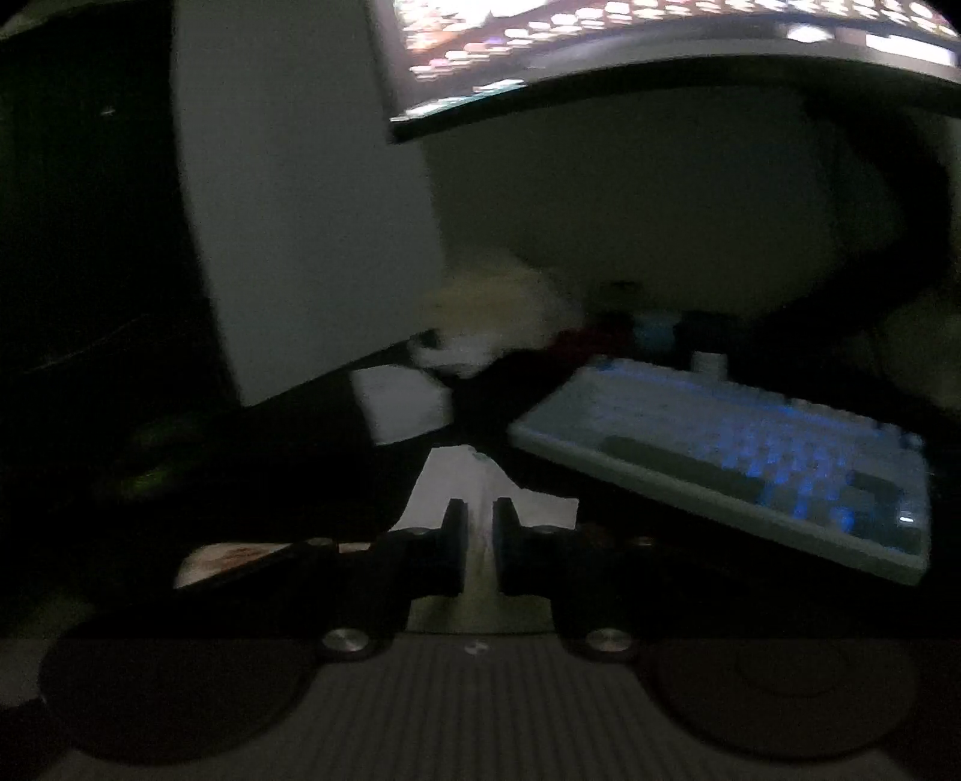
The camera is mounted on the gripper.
will need to grip the loose tissue, how wide is it
Use centimeters. Answer: ~7.9 centimeters
Of the two, the backlit pale blue keyboard and the loose tissue, which one is farther back? Answer: The loose tissue
